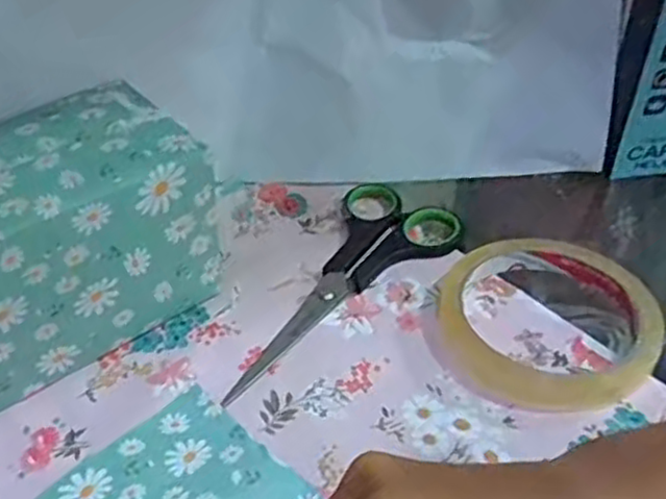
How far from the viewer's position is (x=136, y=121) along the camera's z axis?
1.033 feet

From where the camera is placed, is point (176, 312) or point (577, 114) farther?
point (577, 114)

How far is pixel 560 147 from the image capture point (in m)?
0.42

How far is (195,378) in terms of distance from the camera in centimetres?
31.5

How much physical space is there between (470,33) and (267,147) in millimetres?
127

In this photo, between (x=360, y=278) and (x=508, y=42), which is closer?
(x=360, y=278)

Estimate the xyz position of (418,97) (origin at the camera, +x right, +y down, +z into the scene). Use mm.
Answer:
(48, -87, 426)

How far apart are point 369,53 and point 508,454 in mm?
228

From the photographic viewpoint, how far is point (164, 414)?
0.30 m

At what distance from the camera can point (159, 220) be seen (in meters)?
0.30

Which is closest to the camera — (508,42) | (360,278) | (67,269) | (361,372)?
(67,269)

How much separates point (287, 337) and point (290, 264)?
51 mm

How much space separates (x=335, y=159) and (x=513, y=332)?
0.15m

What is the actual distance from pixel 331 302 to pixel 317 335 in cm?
2.1

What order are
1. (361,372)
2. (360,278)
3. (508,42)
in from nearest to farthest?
(361,372)
(360,278)
(508,42)

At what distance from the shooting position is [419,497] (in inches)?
8.38

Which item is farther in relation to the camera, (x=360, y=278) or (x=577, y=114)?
(x=577, y=114)

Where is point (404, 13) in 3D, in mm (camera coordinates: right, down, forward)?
(39, -129, 405)

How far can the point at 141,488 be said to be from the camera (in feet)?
0.88

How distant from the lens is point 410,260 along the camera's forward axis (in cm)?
37.4

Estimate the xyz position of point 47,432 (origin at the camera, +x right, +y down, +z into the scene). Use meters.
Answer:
(-0.117, 0.075, 0.292)

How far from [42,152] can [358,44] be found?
19.4cm

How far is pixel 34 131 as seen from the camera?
0.30 meters
